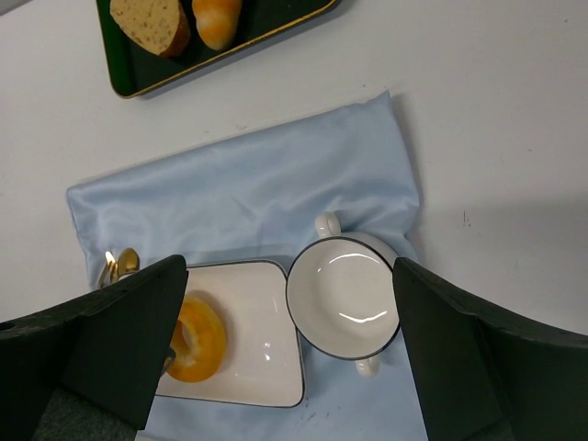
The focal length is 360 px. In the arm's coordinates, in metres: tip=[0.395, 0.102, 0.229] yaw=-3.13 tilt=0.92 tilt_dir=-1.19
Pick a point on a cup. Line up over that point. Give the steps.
Cup: pixel (340, 289)
Where the gripper would land: (389, 232)
Error right in the image ≈ -0.049 m
Error up in the image ≈ -0.057 m
Image right, in the arm's axes = (cos(yaw), sin(yaw)) = (cos(-3.13), sin(-3.13)) = (-1.000, -0.012)
Image up, in the arm's axes = (-sin(yaw), cos(yaw)) = (0.012, -1.000)
Move = error right * image right + error up * image up = -0.049 * (-1.000, -0.012) + (-0.057) * (0.012, -1.000) = (0.048, 0.058) m
Goal = tip + move = (0.395, 0.102) + (0.048, 0.058) = (0.443, 0.160) m
Length of the move = sqrt(0.048^2 + 0.058^2) = 0.075 m
Lined up before the move (within 0.02 m)? 0.075 >= 0.02, so no
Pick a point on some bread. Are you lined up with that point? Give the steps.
Bread: pixel (156, 23)
Where the gripper would land: (389, 232)
Error right in the image ≈ -0.257 m
Error up in the image ≈ 0.229 m
Image right, in the arm's axes = (cos(yaw), sin(yaw)) = (cos(-3.13), sin(-3.13)) = (-1.000, -0.012)
Image up, in the arm's axes = (-sin(yaw), cos(yaw)) = (0.012, -1.000)
Move = error right * image right + error up * image up = -0.257 * (-1.000, -0.012) + 0.229 * (0.012, -1.000) = (0.260, -0.226) m
Goal = tip + move = (0.395, 0.102) + (0.260, -0.226) = (0.655, -0.124) m
Length of the move = sqrt(0.260^2 + (-0.226)^2) = 0.344 m
Lined up (within 0.02 m)? 0.344 >= 0.02, so no
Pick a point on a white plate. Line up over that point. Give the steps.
White plate: pixel (260, 372)
Where the gripper would land: (389, 232)
Error right in the image ≈ -0.135 m
Error up in the image ≈ -0.154 m
Image right, in the arm's axes = (cos(yaw), sin(yaw)) = (cos(-3.13), sin(-3.13)) = (-1.000, -0.012)
Image up, in the arm's axes = (-sin(yaw), cos(yaw)) = (0.012, -1.000)
Move = error right * image right + error up * image up = -0.135 * (-1.000, -0.012) + (-0.154) * (0.012, -1.000) = (0.133, 0.156) m
Goal = tip + move = (0.395, 0.102) + (0.133, 0.156) = (0.528, 0.258) m
Length of the move = sqrt(0.133^2 + 0.156^2) = 0.205 m
Lined up before the move (within 0.02 m)? 0.205 >= 0.02, so no
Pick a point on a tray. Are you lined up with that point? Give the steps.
Tray: pixel (138, 71)
Where the gripper would land: (389, 232)
Error right in the image ≈ -0.317 m
Error up in the image ≈ 0.193 m
Image right, in the arm's axes = (cos(yaw), sin(yaw)) = (cos(-3.13), sin(-3.13)) = (-1.000, -0.012)
Image up, in the arm's axes = (-sin(yaw), cos(yaw)) = (0.012, -1.000)
Move = error right * image right + error up * image up = -0.317 * (-1.000, -0.012) + 0.193 * (0.012, -1.000) = (0.319, -0.189) m
Goal = tip + move = (0.395, 0.102) + (0.319, -0.189) = (0.714, -0.087) m
Length of the move = sqrt(0.319^2 + (-0.189)^2) = 0.371 m
Lined up (within 0.02 m)? 0.371 >= 0.02, so no
